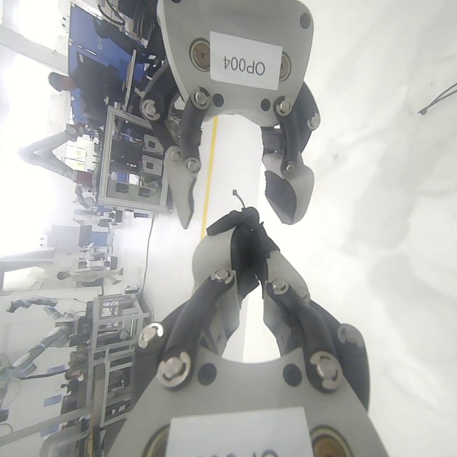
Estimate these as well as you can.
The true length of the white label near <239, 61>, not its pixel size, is 3.5 cm.
